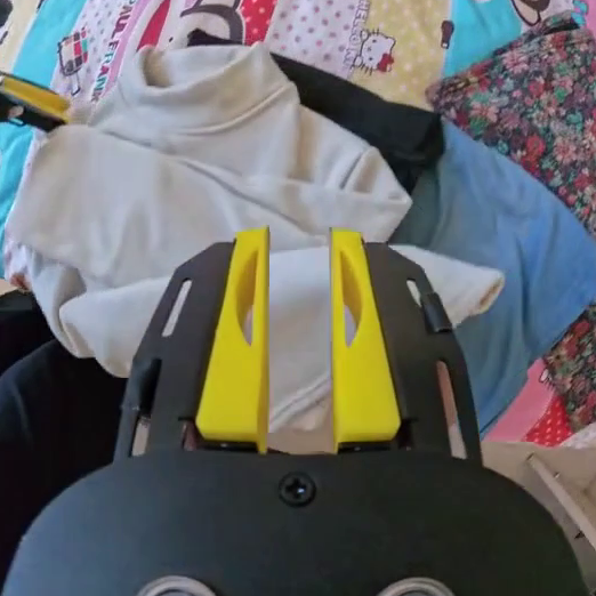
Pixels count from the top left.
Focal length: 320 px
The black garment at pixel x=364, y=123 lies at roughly 10.8 in from the camera.
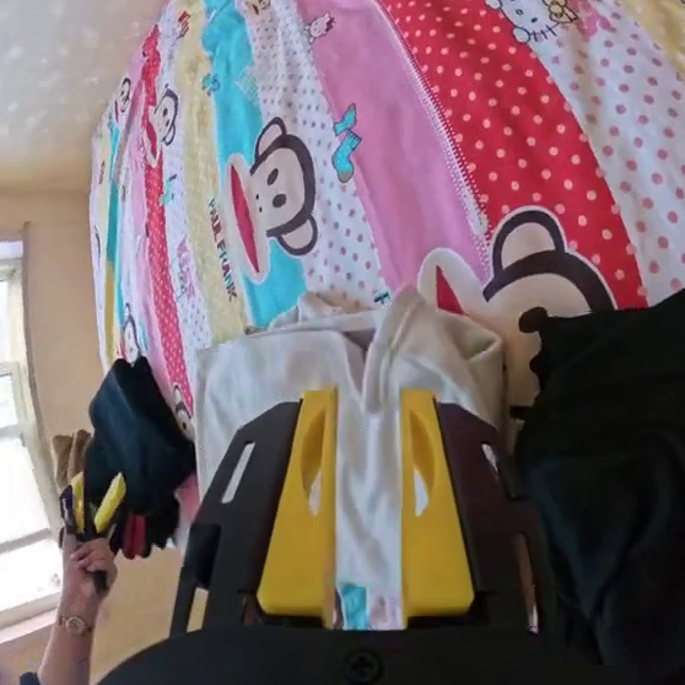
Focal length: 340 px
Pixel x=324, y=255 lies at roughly 13.9 in from the camera.
